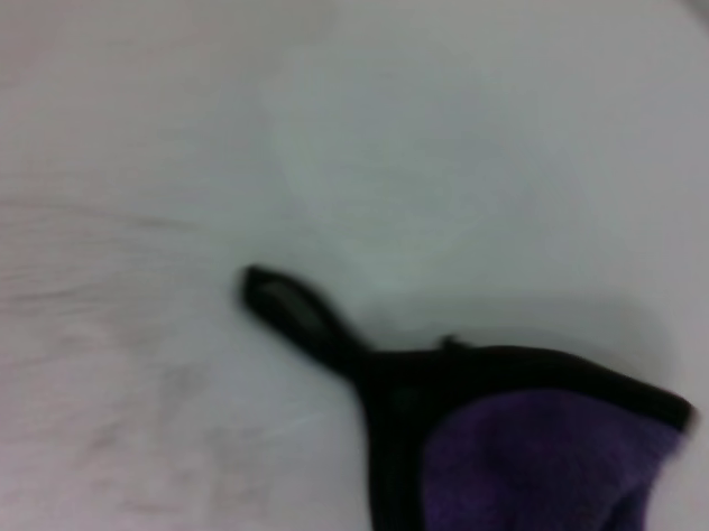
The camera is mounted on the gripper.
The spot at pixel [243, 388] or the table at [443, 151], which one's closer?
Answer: the spot at pixel [243, 388]
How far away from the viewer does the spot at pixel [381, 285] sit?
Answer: approximately 22 centimeters
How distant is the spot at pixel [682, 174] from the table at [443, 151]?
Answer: approximately 9 centimeters
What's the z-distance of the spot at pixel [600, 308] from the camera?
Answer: approximately 24 centimeters
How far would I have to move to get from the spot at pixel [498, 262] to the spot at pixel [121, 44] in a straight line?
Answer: approximately 14 centimeters
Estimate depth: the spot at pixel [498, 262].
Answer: approximately 23 centimeters
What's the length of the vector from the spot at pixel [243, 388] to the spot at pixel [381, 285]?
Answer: approximately 5 centimeters
